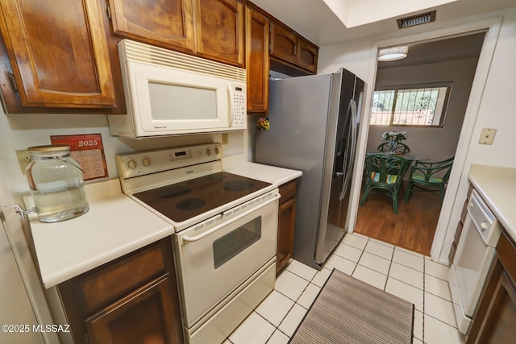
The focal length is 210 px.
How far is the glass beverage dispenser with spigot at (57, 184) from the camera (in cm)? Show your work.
Opposite edges: (48, 144), (62, 221)
Real size ≈ 33.5 cm
Size in the image = √((62 - 48)² + (221 - 144)²) = 78 px
Depth = focal length × real size / size in the image = 210 × 33.5 / 78 = 90.2 cm
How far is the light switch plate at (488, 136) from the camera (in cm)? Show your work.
Opposite edges: (490, 128), (484, 144)
Real size ≈ 13.2 cm
Size in the image = √((490 - 484)² + (144 - 128)²) = 17 px
Depth = focal length × real size / size in the image = 210 × 13.2 / 17 = 163.1 cm
